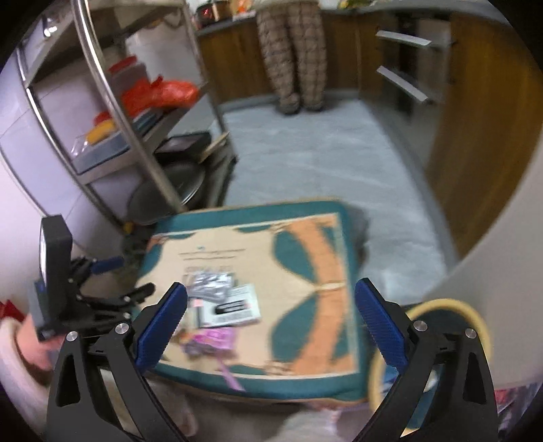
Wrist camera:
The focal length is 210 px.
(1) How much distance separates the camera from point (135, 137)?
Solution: 36.3 centimeters.
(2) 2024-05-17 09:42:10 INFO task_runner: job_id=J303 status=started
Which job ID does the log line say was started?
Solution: The job ID in the log line is J303.
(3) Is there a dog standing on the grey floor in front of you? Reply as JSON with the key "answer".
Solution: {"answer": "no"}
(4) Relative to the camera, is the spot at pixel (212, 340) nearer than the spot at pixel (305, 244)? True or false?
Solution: True.
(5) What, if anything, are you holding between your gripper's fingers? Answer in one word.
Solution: Nothing
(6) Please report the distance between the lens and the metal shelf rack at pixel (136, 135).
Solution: 36.3 centimeters.
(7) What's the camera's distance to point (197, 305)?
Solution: 36.5 centimeters.
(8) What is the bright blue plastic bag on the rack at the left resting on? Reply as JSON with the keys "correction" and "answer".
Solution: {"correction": "the bag-like item on the rack is red, not blue", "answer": "a shelf of the rack"}
